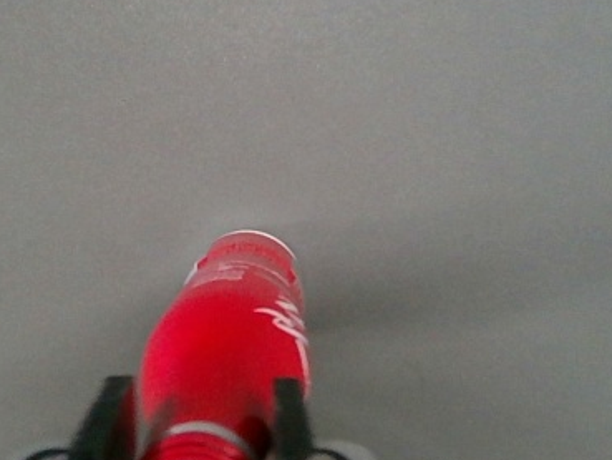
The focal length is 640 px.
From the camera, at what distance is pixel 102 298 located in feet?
0.965

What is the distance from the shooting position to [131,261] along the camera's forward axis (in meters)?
0.293

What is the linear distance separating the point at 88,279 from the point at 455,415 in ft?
0.607

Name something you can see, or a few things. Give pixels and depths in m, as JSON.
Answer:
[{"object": "bottle", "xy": [228, 332], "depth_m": 0.170}]

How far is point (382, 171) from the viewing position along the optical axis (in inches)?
11.66

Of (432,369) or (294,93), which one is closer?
(294,93)

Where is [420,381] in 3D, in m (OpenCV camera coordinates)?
(0.053, 0.071, 0.314)

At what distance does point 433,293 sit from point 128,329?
0.471 ft

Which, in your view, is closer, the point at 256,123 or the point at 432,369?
the point at 256,123

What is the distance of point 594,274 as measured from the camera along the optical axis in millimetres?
310

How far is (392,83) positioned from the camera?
0.290 m

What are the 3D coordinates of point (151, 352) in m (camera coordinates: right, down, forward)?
(-0.042, 0.033, 0.171)

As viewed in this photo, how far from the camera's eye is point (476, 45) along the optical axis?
290mm

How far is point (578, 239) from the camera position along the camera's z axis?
30.7cm

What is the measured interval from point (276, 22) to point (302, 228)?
0.094 meters

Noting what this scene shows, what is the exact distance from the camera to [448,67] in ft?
0.955

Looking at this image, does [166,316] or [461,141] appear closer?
[166,316]

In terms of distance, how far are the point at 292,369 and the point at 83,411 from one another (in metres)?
0.173
